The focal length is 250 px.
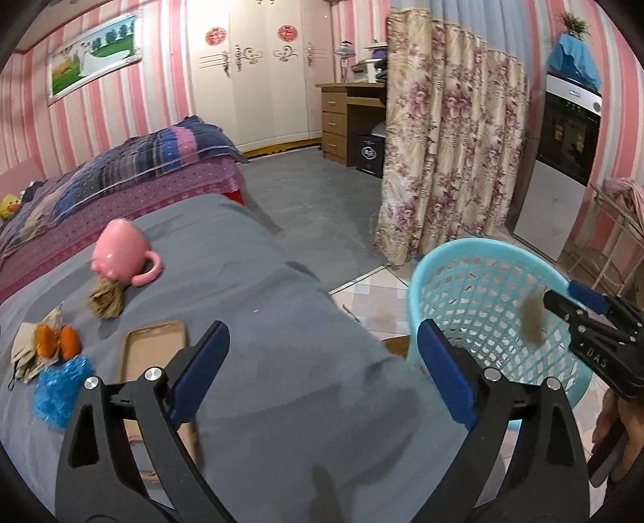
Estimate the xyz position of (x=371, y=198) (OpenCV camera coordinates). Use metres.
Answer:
(0.320, -0.372, 1.548)

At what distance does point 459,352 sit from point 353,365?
0.114 metres

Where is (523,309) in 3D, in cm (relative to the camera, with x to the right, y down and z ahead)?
(30.0, 8.0, 27.4)

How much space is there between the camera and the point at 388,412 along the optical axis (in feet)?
0.478

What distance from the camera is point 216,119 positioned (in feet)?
6.577

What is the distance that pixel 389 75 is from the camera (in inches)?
22.95

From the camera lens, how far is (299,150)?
2.528 m

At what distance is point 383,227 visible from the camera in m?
0.908

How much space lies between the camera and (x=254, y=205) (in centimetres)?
151.7

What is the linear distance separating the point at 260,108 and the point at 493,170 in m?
2.220

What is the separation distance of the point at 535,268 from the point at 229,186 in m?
1.152

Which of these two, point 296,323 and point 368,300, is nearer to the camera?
point 296,323

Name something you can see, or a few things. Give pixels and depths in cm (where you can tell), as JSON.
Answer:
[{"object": "grey bedcover", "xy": [262, 282], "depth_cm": 24.6}, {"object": "pink mug", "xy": [121, 254], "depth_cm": 22.9}, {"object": "blue tuft", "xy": [60, 388]}, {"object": "tan phone case", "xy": [155, 350], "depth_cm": 18.0}]

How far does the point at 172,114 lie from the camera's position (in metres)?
2.145

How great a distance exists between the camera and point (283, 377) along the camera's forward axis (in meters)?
0.171

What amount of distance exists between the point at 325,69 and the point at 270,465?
3.078m

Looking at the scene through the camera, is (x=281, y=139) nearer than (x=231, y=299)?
No

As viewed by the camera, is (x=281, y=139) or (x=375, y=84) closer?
(x=375, y=84)
